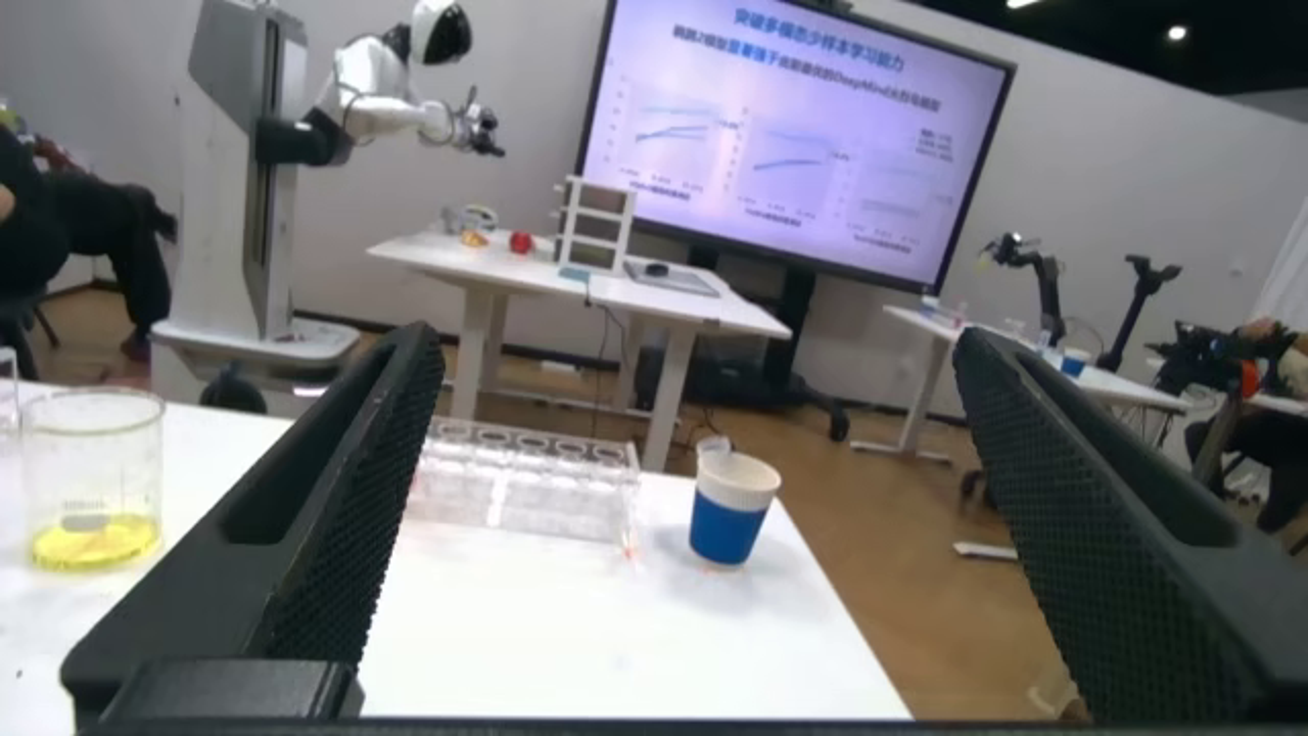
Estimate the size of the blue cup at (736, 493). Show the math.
Physical span ≈ 10.7 cm
Edges: (727, 565), (742, 454)
Span in pixels = √((742 − 727)² + (565 − 454)²) = 112 px
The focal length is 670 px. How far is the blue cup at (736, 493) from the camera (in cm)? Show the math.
Depth = focal length × physical span / span in pixels = 670 × 10.7 / 112 = 64.0 cm
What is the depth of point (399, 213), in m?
3.391
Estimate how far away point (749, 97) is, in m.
3.044
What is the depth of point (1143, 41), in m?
4.423
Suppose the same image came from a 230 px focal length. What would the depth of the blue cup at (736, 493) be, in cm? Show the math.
Depth = focal length × physical span / span in pixels = 230 × 10.7 / 112 = 22.0 cm
